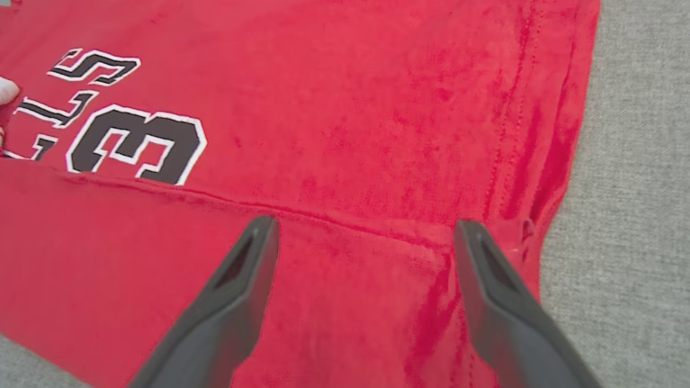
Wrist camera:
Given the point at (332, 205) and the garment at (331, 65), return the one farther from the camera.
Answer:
garment at (331, 65)
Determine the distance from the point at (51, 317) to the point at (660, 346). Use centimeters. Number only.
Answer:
22.1
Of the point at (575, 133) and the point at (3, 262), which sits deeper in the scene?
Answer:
point at (3, 262)
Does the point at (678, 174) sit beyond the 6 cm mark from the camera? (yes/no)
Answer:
yes
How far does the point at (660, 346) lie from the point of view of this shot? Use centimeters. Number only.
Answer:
11.9
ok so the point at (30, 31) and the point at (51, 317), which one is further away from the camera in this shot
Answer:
point at (30, 31)
